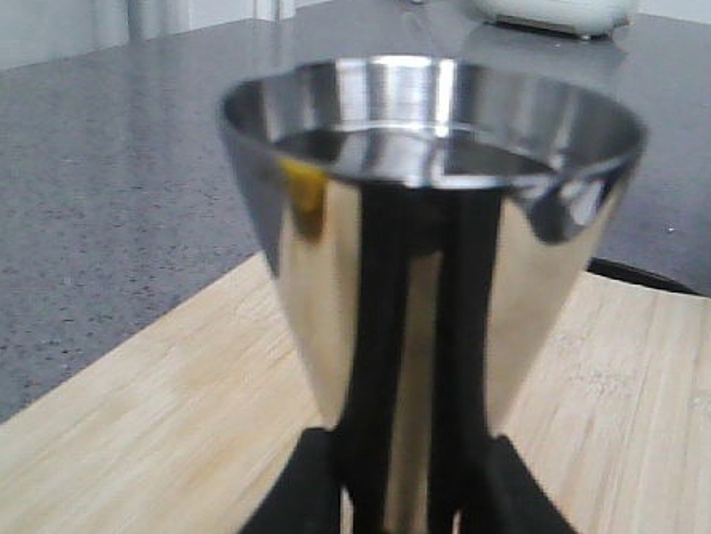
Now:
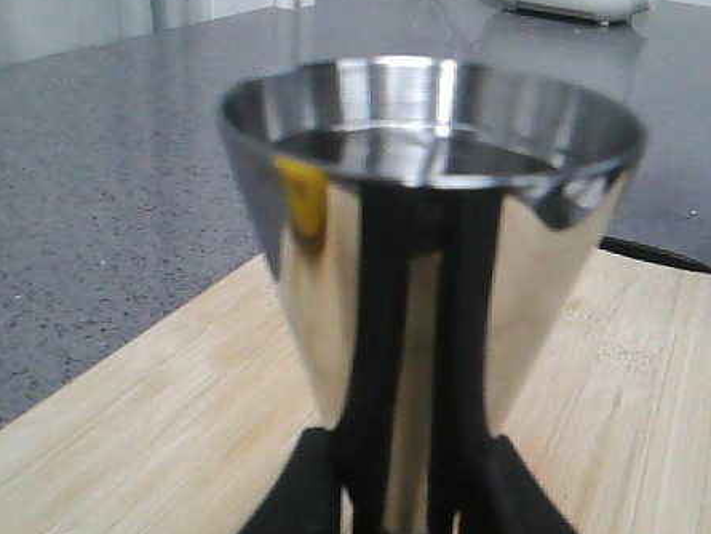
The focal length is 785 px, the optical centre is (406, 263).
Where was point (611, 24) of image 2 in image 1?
[591, 38]
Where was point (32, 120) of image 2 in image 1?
[2, 133]
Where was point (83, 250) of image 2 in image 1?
[48, 267]
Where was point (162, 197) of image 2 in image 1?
[132, 212]
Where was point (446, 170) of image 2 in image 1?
moved
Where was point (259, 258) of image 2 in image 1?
[228, 277]
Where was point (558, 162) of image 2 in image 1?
moved
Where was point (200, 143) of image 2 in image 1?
[174, 156]
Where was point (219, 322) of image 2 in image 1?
[184, 344]
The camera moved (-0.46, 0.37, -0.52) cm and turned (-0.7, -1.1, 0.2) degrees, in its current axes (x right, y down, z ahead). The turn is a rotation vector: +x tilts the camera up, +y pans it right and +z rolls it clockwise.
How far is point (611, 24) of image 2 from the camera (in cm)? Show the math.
Same point in image 1: (591, 38)
Lens distortion: small
Without the rotation = (591, 38) rotated by (0.7, 1.1, -0.2) degrees = (607, 26)
Disparity in x = 607 − 611 = -4 px, too small to triangulate
Depth by eye ≈ 99.4 cm
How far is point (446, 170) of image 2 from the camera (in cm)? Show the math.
Same point in image 1: it moved, so can't triangulate
Depth by eye ≈ 10.7 cm
